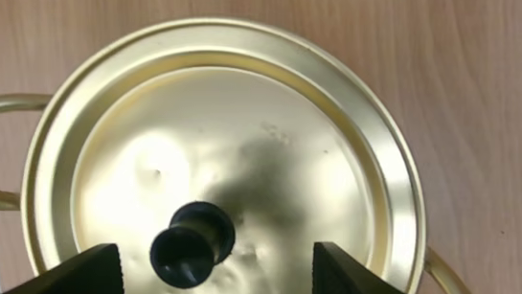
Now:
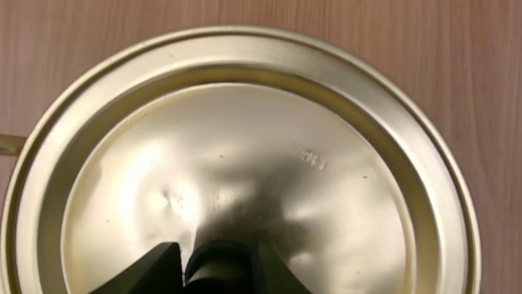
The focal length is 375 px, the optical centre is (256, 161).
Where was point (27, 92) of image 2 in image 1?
[38, 75]
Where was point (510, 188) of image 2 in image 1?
[502, 93]
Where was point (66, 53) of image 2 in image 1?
[62, 34]
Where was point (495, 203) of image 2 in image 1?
[488, 112]
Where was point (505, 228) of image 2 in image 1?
[501, 136]
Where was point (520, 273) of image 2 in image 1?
out of view
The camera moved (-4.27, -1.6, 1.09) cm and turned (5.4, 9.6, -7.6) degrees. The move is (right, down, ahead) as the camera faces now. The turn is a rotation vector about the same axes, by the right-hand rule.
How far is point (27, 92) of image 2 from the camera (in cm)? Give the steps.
In image 1: (38, 75)
Lens distortion: small
Without the rotation = (38, 75) rotated by (-5.4, -9.6, 7.6) degrees = (-37, 69)
Parallax in x = -37 - 27 = -64 px
Pixels from centre = -37 - 256 = -293 px
Depth = (focal length · move right - pixels from centre · move ahead) / parallax = (375 · (-4.27) - (-293) · 1.09) / (-64) = (-1601.25 - (-319.37)) / (-64) = -1281.88 / (-64) = 20.0 cm
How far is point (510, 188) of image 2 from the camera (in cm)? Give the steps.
In image 1: (502, 93)
Lens distortion: small
Without the rotation = (502, 93) rotated by (-5.4, -9.6, 7.6) degrees = (423, 159)
Parallax in x = 423 - 510 = -87 px
Pixels from centre = 423 - 256 = 167 px
Depth = (focal length · move right - pixels from centre · move ahead) / parallax = (375 · (-4.27) - 167 · 1.09) / (-87) = (-1601.25 - 182.03) / (-87) = -1783.28 / (-87) = 20.5 cm
